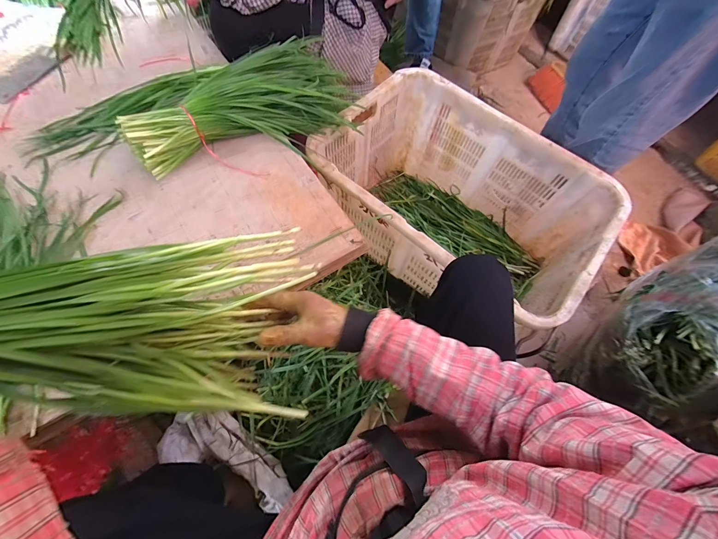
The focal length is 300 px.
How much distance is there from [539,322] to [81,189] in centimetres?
88.1

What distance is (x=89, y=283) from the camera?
260 mm

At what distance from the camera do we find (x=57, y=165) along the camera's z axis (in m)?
0.589

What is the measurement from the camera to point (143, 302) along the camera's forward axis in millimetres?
269

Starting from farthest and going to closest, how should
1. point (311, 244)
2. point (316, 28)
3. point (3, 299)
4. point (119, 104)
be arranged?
point (316, 28)
point (119, 104)
point (311, 244)
point (3, 299)

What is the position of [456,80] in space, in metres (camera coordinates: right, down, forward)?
(0.437, -0.847, 1.357)

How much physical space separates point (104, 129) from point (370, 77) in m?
0.711

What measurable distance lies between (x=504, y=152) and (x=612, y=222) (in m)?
0.319

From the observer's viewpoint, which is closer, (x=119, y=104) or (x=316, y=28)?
(x=119, y=104)

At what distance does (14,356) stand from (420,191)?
3.307ft

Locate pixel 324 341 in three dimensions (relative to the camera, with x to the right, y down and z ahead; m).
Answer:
(-0.041, 0.086, 0.362)

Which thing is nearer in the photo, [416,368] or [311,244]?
[416,368]

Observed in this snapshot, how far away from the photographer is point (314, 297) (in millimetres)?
378

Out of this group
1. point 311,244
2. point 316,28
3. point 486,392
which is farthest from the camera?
point 316,28

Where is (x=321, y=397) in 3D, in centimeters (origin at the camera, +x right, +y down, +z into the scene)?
(-7.4, 24.9, 59.3)

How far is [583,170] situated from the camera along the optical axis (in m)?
0.729

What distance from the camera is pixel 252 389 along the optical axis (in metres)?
0.430

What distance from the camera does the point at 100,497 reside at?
0.358 m

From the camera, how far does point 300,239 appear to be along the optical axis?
1.814 feet

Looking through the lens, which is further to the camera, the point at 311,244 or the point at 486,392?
the point at 311,244

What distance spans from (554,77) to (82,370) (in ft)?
5.773

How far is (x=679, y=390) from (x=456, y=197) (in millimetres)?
728

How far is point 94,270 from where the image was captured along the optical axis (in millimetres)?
267
